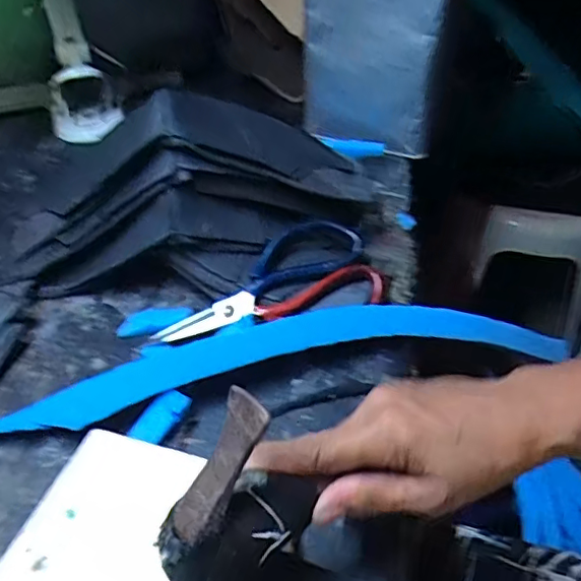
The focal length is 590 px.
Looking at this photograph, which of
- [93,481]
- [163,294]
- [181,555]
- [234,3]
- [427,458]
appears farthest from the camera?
[234,3]

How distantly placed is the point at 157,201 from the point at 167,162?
0.032 metres

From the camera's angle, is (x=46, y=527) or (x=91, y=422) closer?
(x=46, y=527)

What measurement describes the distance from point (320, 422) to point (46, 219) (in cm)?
28.4

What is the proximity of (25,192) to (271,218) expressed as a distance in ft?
0.978

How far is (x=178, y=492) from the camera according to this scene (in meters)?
0.340

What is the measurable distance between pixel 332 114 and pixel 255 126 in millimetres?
212

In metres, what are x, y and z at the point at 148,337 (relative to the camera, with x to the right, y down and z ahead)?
(-0.111, 0.037, 0.456)

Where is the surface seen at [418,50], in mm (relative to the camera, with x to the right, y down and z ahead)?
(129, -241, 586)

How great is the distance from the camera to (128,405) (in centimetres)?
38.7

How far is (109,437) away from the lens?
1.209ft

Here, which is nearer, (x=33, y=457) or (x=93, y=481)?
(x=93, y=481)

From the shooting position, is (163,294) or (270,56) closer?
(163,294)

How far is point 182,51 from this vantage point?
78.2 centimetres

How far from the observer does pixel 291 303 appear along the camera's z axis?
46.5 cm

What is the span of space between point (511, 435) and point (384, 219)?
0.321 meters

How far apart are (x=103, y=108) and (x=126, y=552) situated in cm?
58.1

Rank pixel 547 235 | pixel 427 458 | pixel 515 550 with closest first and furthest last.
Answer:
pixel 427 458 → pixel 515 550 → pixel 547 235

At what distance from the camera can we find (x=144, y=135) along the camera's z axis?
453 mm

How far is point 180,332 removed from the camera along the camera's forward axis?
1.481 ft

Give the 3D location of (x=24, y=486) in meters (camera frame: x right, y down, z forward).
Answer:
(-0.167, 0.123, 0.369)

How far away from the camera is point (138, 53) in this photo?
784mm

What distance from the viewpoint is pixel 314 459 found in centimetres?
27.8
